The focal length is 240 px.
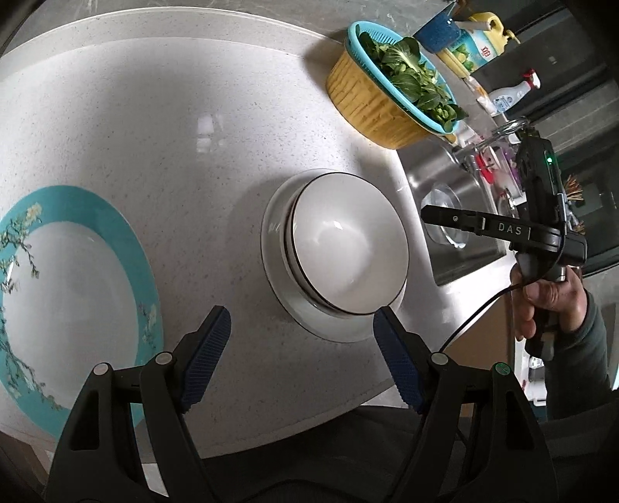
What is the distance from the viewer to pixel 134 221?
20.8 centimetres

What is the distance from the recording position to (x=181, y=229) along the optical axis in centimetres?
23.0

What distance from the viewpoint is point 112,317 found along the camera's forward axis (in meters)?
0.176

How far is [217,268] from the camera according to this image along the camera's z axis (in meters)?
0.240

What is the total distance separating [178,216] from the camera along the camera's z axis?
231 mm

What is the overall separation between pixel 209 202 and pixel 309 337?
195 mm

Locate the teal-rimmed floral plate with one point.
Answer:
(77, 294)

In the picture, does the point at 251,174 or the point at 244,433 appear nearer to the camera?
the point at 244,433

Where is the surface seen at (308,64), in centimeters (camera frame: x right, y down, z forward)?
(1.1, -43.2, 43.0)

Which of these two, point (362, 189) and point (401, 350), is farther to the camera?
point (362, 189)

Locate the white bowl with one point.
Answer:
(348, 248)

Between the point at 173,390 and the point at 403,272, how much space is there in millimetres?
253

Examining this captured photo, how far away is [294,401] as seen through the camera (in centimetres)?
24.0

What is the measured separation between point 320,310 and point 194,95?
1.126 ft

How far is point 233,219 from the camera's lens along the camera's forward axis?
0.856 feet

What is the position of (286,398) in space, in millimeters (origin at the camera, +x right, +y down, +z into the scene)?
(-19, 169, 237)

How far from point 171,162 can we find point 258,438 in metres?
0.336

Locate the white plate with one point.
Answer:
(276, 248)

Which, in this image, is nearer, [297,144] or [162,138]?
[162,138]

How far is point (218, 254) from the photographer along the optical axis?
0.799 ft
